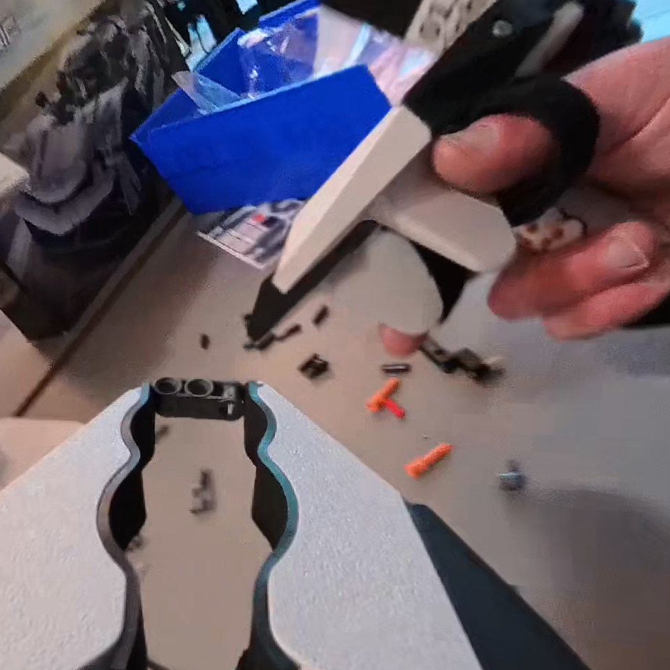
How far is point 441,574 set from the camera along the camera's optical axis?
81mm

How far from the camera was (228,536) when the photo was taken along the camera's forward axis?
0.30 m

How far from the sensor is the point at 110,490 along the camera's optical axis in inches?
3.44

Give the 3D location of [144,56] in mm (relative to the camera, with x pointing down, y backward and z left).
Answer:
(-311, -702, 228)

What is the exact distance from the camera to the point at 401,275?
0.23m

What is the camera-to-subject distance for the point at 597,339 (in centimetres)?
33.3

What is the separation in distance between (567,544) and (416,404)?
11.0 cm

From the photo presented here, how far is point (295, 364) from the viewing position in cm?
40.4

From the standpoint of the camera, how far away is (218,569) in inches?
11.41

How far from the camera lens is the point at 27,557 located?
0.231 ft

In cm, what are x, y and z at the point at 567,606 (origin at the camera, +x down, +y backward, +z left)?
(10.7, -23.2, -8.7)

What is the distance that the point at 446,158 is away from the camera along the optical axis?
0.661ft

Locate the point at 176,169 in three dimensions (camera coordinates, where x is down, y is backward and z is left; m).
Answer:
(-0.166, -0.619, 0.171)
